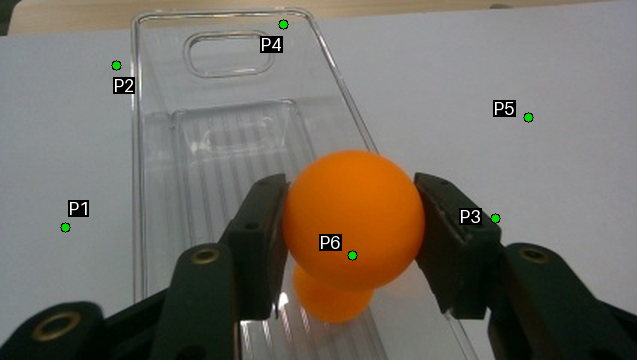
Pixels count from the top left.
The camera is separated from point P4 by 205 mm.
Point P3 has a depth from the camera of 225 mm.
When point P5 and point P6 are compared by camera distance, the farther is point P5.
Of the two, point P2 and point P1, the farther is point P2.
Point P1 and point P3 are 270 mm apart.
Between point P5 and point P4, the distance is 229 mm.
